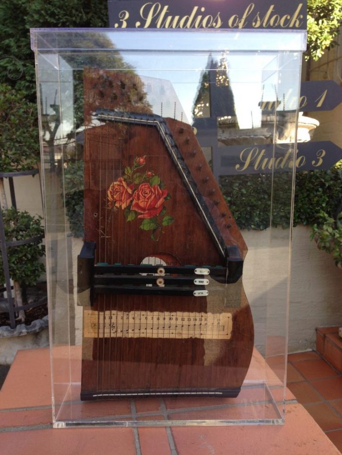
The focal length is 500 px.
Q: Can the hand, opened 20 cm, get around the acrylic display case seen at column 169, row 222?
A: no
Q: teleop here, will the autoharp seen at column 156, row 258 fit between the pads at 10 cm open?
A: no
Q: Calculate the distance from the acrylic display case seen at column 169, row 222 to the black chord bar seen at column 150, row 290. A rough figure will do. Tell me briefly.
A: The distance is about 10 cm.
